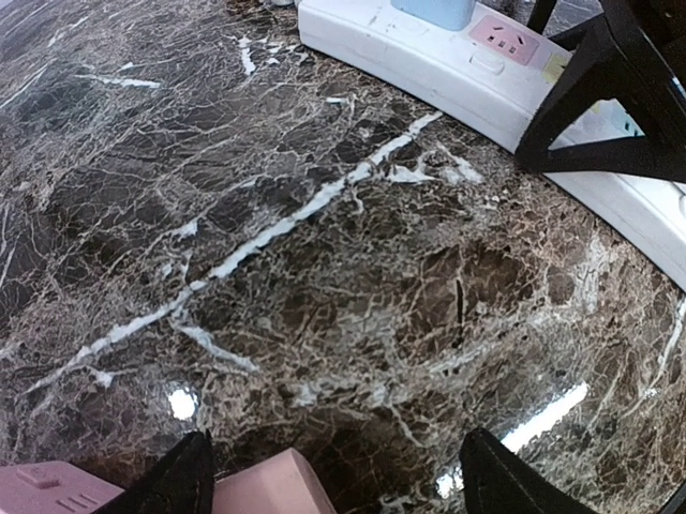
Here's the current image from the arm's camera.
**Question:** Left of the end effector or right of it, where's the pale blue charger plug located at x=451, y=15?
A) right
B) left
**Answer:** A

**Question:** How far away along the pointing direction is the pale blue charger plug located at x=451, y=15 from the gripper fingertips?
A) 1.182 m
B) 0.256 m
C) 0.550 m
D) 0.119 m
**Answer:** D

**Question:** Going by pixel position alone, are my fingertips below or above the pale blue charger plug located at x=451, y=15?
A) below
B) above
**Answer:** A

